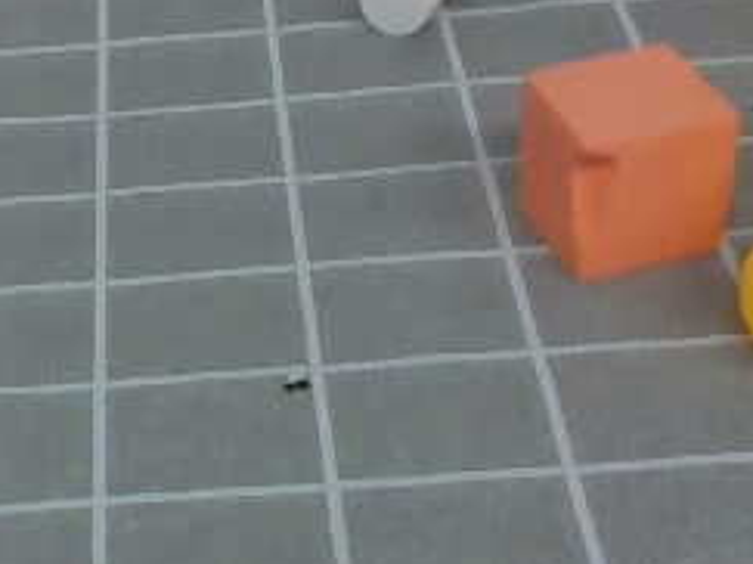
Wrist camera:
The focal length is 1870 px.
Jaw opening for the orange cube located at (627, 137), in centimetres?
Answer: 5.4 centimetres.
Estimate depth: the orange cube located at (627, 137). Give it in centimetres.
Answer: 43.9 centimetres.
